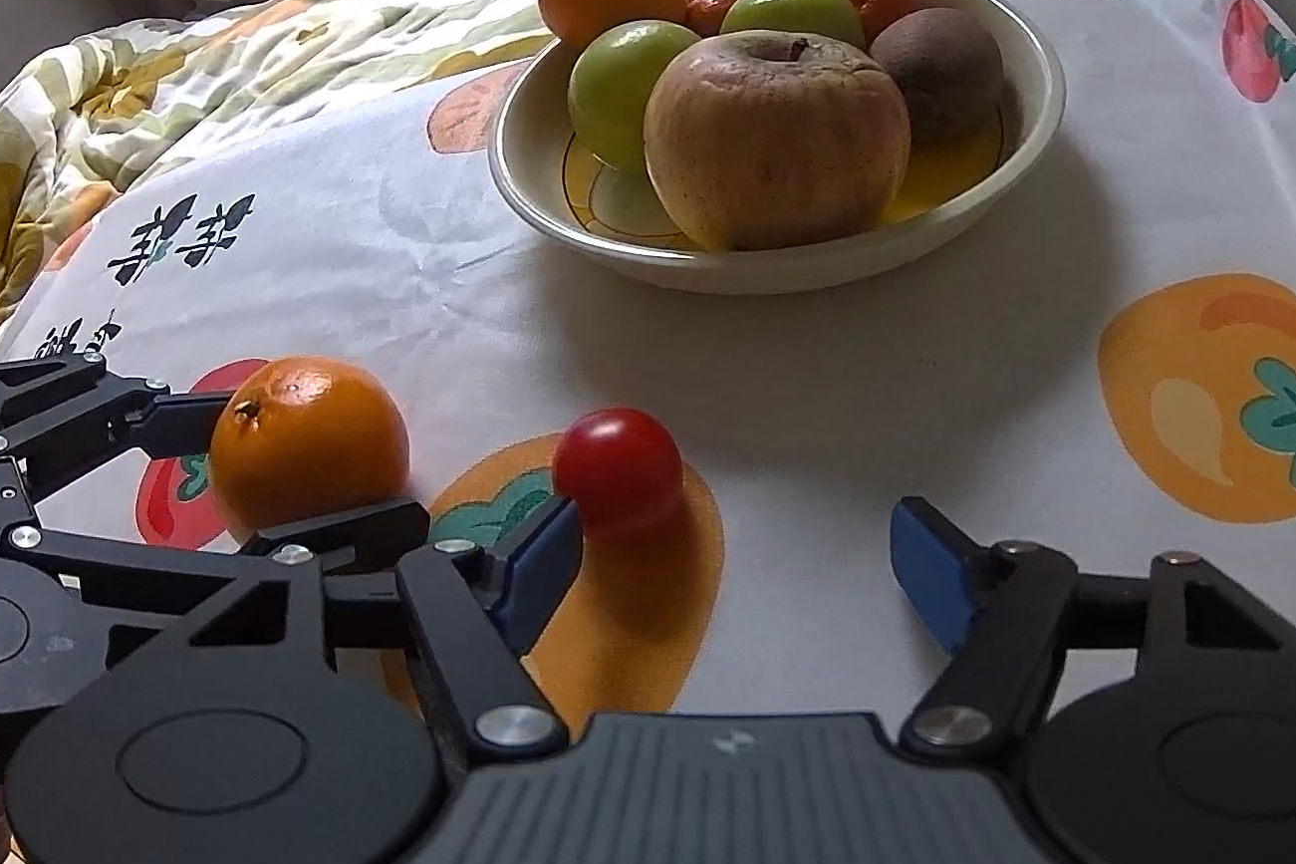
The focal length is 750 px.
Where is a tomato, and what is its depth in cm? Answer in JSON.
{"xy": [620, 472], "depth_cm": 16.8}
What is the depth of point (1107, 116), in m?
0.255
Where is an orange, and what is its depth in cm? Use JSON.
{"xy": [309, 455], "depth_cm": 16.1}
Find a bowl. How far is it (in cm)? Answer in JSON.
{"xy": [921, 241], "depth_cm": 19.0}
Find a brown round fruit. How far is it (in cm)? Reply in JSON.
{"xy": [941, 67], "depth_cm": 22.8}
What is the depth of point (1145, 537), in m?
0.156
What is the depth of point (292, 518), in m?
0.159
